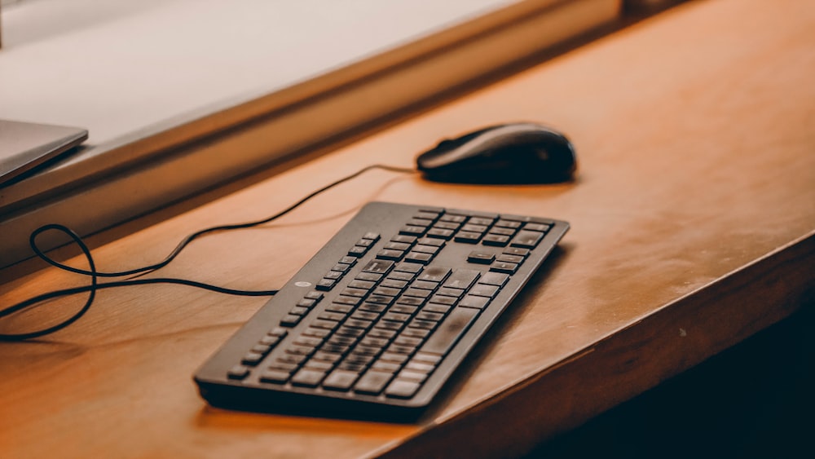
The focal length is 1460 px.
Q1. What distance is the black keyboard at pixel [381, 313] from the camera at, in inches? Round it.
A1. 39

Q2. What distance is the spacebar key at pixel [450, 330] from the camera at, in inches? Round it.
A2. 38

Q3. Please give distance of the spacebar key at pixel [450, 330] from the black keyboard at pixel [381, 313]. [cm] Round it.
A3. 5

